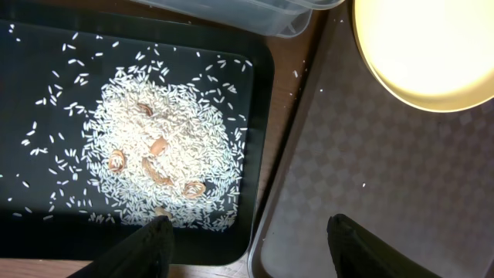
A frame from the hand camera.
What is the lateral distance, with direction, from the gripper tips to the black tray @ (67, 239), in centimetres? That's 16 centimetres to the left.
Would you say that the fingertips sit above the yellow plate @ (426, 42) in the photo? No.
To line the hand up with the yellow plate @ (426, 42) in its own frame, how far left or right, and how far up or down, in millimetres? Move the gripper 166 millimetres to the right and 51 millimetres up.
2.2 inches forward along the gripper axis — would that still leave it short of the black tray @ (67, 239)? yes
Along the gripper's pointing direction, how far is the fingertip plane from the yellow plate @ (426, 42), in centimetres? Around 18 centimetres to go.
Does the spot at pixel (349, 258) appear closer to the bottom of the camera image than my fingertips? Yes.
